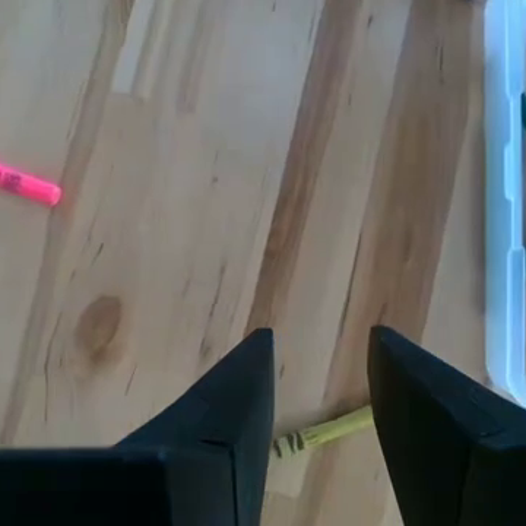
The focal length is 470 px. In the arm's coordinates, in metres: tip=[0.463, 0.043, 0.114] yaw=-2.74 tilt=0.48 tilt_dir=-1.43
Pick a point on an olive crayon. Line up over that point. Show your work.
Olive crayon: pixel (314, 436)
Spot straight below the gripper: (263, 328)
Error right in the picture ≈ 0.026 m
Error up in the picture ≈ -0.052 m
Picture right, in the arm's axes = (cos(yaw), sin(yaw)) = (cos(-2.74), sin(-2.74)) = (-0.920, -0.391)
Picture up, in the arm's axes = (-sin(yaw), cos(yaw)) = (0.391, -0.920)
Move = error right * picture right + error up * picture up = 0.026 * (-0.920, -0.391) + (-0.052) * (0.391, -0.920) = (-0.044, 0.038) m
New position = tip + move = (0.463, 0.043) + (-0.044, 0.038) = (0.419, 0.081) m
Length of the move = sqrt((-0.044)^2 + 0.038^2) = 0.058 m
Lined up already (within 0.02 m)? 0.058 >= 0.02, so no
